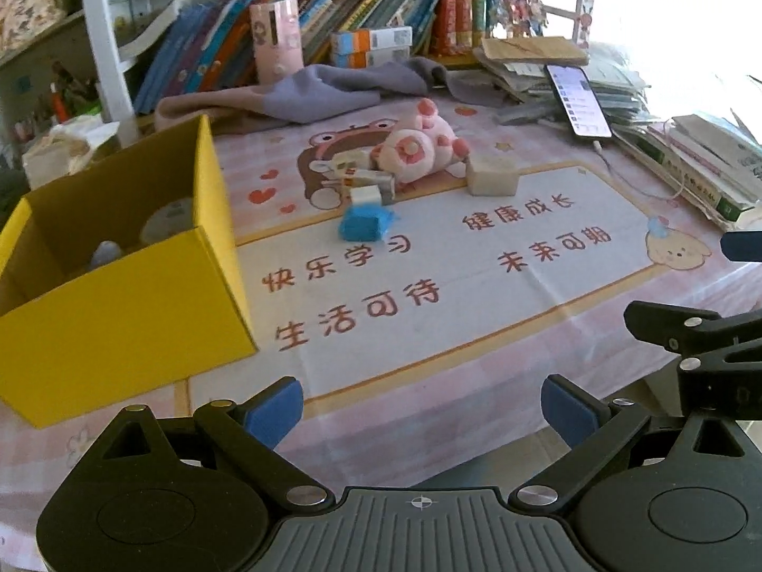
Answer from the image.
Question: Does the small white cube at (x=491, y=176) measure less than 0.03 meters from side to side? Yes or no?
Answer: No

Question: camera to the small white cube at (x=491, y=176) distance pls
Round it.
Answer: About 0.40 meters

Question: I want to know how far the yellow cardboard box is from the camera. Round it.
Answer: About 0.21 meters

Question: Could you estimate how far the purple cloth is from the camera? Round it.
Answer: About 0.54 meters

